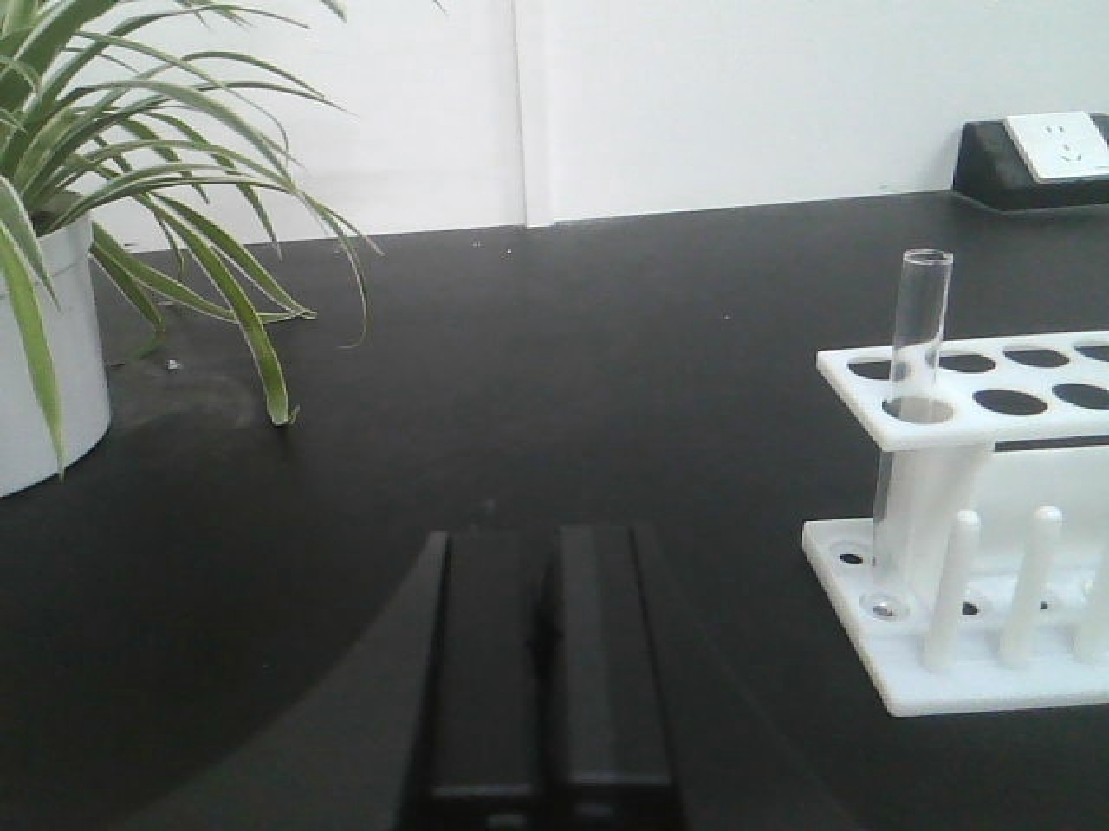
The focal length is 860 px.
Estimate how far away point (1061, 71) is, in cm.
85.5
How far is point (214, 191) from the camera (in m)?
0.811
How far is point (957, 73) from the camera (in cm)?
84.5
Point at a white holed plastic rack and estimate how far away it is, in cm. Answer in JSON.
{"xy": [992, 615], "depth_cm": 33.5}
